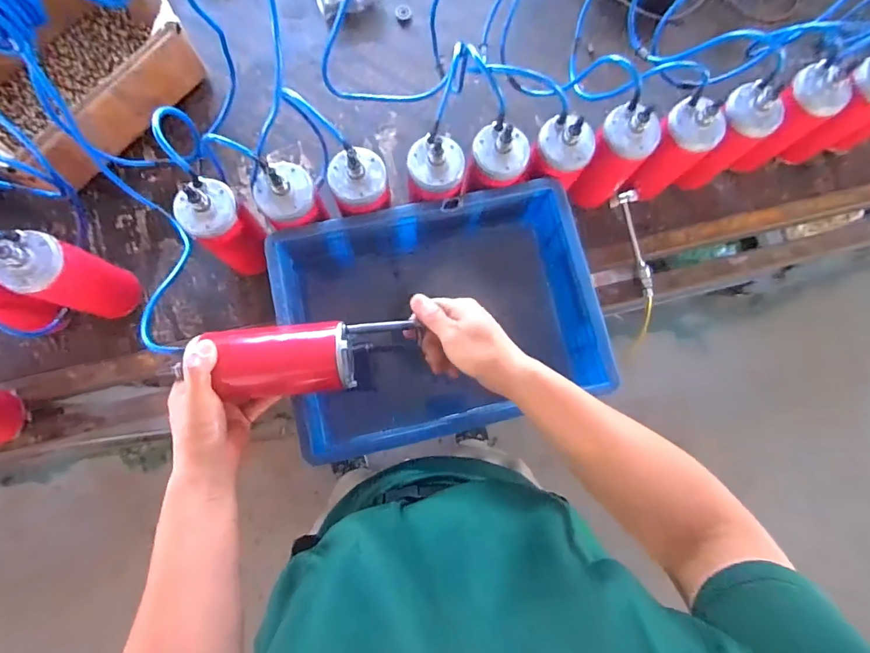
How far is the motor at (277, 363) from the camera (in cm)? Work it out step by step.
Edges: (211, 374), (352, 357)
Actual size: about 16.0 cm
Apparent size = sqrt((352 - 211)^2 + (374 - 357)^2) = 142 px
Focal length: about 440 px
Depth = focal length * actual size / apparent size = 440 * 16.0 / 142 = 49.6 cm
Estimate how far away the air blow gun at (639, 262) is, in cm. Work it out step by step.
Edges: (625, 191), (644, 296)
Actual size: about 17.3 cm
Apparent size = sqrt((644 - 625)^2 + (296 - 191)^2) = 107 px
Depth = focal length * actual size / apparent size = 440 * 17.3 / 107 = 71.1 cm
